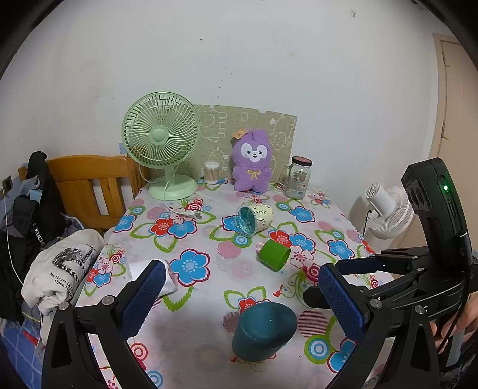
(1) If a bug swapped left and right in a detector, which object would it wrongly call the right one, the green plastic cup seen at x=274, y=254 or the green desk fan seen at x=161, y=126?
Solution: the green desk fan
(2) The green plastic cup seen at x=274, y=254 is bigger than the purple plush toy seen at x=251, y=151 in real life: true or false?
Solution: false
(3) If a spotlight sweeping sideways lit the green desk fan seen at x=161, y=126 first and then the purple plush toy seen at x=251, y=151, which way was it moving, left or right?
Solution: right
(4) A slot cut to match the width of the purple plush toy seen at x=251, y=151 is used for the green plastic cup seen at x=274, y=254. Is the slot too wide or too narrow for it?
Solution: too wide
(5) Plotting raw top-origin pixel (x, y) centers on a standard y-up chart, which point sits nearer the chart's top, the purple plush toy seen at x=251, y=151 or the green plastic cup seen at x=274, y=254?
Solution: the green plastic cup
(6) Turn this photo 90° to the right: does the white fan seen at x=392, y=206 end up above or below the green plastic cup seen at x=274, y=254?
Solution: below
